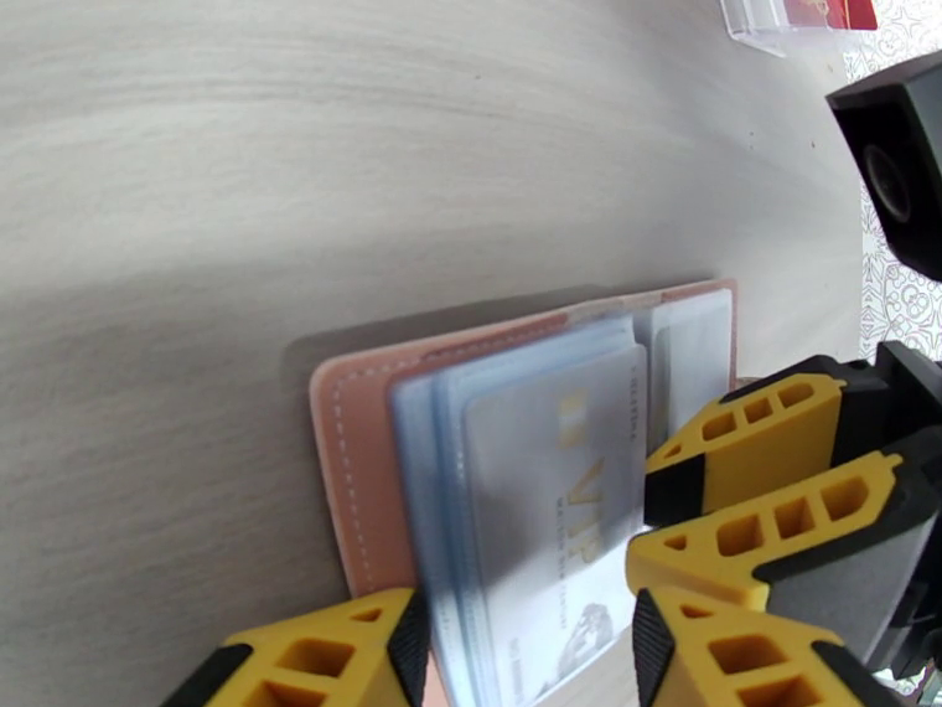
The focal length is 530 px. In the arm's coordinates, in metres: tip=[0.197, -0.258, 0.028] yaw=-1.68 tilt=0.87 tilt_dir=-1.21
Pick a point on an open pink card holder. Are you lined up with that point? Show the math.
Open pink card holder: pixel (360, 422)
Spot straight below the gripper: (488, 606)
Error right in the image: about -0.022 m
Error up in the image: about 0.040 m
Image right, in the arm's axes = (cos(yaw), sin(yaw)) = (cos(-1.68), sin(-1.68)) = (-0.109, -0.994)
Image up, in the arm's axes = (-sin(yaw), cos(yaw)) = (0.994, -0.109)
Move = error right * image right + error up * image up = -0.022 * (-0.109, -0.994) + 0.040 * (0.994, -0.109) = (0.042, 0.018) m
New position = tip + move = (0.197, -0.258) + (0.042, 0.018) = (0.239, -0.240) m
Distance to move = sqrt(0.042^2 + 0.018^2) = 0.046 m
Lined up (within 0.02 m)? 0.046 >= 0.02, so no
